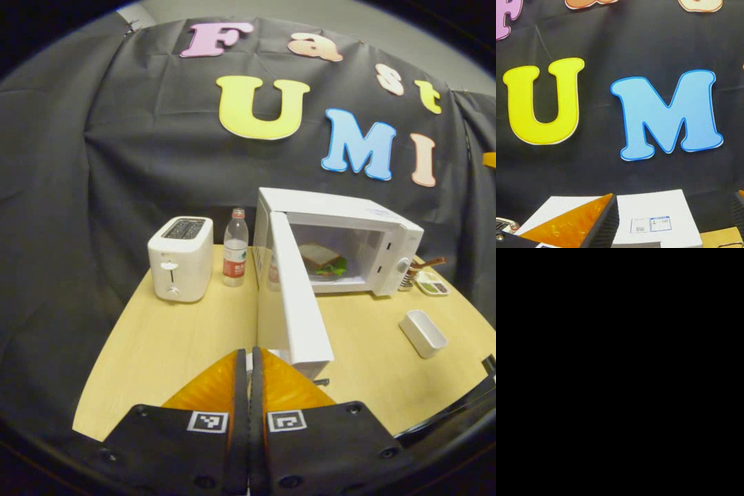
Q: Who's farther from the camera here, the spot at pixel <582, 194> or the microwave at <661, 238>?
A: The spot at pixel <582, 194> is the more distant one.
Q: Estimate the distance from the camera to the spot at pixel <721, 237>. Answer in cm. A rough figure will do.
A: Roughly 63 cm from the viewpoint.
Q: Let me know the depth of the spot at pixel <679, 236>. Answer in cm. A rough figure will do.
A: Its depth is about 39 cm.
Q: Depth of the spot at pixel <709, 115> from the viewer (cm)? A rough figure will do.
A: 71 cm, roughly.
